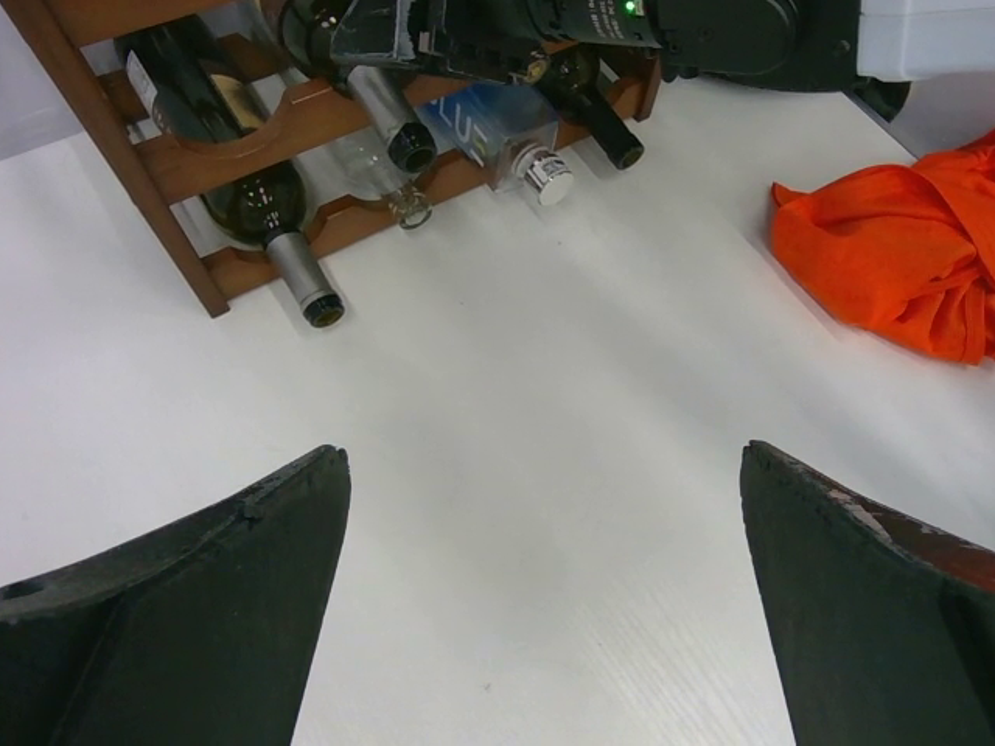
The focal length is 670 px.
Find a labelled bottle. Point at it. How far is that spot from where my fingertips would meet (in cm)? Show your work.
Where the fingertips would meet: at (542, 459), depth ≈ 14.9 cm
Labelled bottle: at (498, 120), depth ≈ 50.7 cm
Ahead = object depth - fingertip depth = 50.7 - 14.9 = 35.8 cm
Right of the fingertips ≈ -3.8 cm
Down from the fingertips ≈ -21.2 cm
Distance = √(ahead² + right² + down²) = √(35.8² + (-3.8)² + (-21.2)²) = 41.8 cm
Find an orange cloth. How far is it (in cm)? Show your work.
Location: (932, 257)
Opposite edges: (905, 167), (957, 360)
Apparent size = √((957 - 905)² + (360 - 167)²) = 200 px
Real size ≈ 16.2 cm
Distance = focal length × real size / apparent size = 670 × 16.2 / 200 = 54.3 cm
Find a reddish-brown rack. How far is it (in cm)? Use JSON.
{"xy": [168, 170], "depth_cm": 39.3}
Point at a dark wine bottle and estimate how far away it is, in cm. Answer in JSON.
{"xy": [373, 92], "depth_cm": 40.8}
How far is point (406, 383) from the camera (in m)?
0.50
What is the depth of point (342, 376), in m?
0.49
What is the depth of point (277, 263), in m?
0.49
